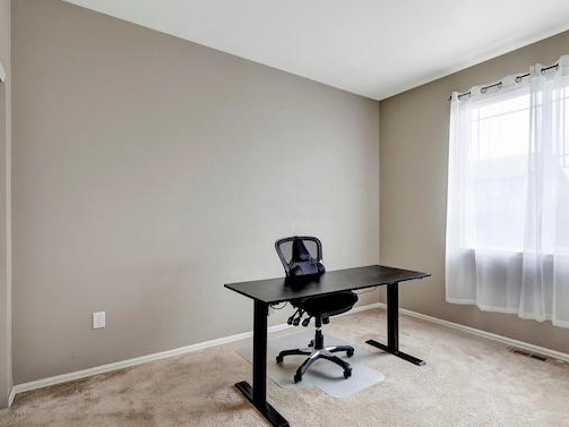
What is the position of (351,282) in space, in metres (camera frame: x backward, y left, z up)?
(-2.49, -0.49, -0.50)

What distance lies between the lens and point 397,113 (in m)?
4.21

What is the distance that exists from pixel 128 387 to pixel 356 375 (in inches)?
61.7

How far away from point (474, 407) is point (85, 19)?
12.2 feet

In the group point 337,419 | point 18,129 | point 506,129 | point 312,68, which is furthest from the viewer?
point 312,68

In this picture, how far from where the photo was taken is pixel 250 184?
343 cm

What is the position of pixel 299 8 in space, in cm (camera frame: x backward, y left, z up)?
(-256, -12, 149)

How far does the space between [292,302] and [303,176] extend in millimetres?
1762

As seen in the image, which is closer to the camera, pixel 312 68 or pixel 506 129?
pixel 506 129

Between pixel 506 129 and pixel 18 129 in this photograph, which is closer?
pixel 18 129

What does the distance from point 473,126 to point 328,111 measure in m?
1.55

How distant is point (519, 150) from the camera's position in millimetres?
2901

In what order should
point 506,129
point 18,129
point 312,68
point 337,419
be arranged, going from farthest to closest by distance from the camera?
point 312,68, point 506,129, point 18,129, point 337,419

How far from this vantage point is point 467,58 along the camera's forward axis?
3249mm

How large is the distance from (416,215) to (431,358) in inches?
66.5

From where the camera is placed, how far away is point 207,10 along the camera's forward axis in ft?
8.70

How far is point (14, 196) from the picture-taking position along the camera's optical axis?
2461 millimetres

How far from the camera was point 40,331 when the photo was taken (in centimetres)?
253

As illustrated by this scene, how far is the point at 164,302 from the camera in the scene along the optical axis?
2967 mm

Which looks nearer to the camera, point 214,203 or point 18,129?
point 18,129

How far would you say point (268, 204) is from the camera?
355cm

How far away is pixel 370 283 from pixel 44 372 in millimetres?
2311

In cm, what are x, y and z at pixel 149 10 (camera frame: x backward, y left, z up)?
(-270, 98, 149)
